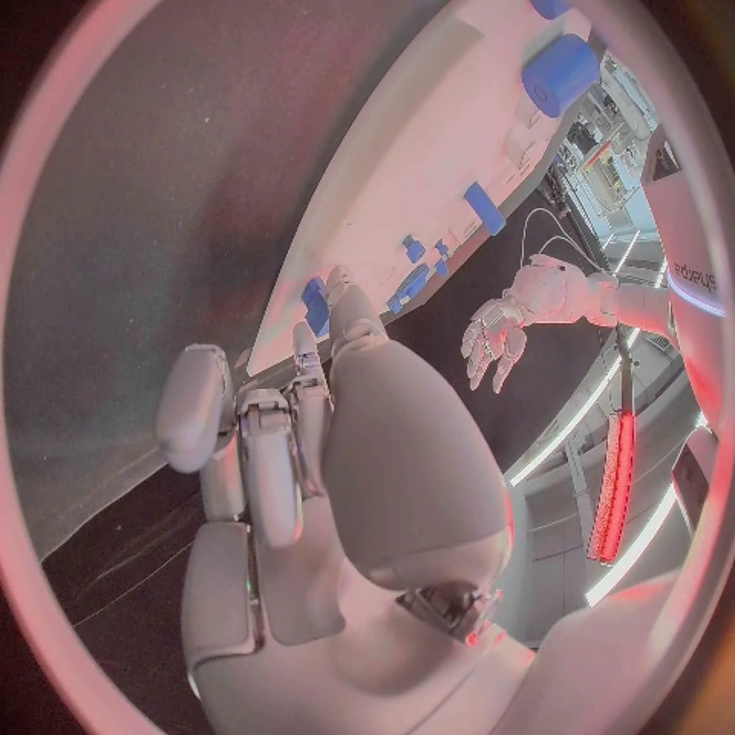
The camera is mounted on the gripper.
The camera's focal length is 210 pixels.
Input: what's the real distance the spot at (256, 377) to the spot at (457, 235)
1. 457 mm 2. 682 mm 3. 205 mm 4. 306 mm
Output: 4. 306 mm
Input: ok so the spot at (457, 235) and the spot at (509, 435), which one is further away from the camera in this shot
1. the spot at (509, 435) 2. the spot at (457, 235)
Output: 1. the spot at (509, 435)
Input: The spot at (256, 377) closer than 100 mm to the lens?
1. Yes 2. No
Output: 2. No
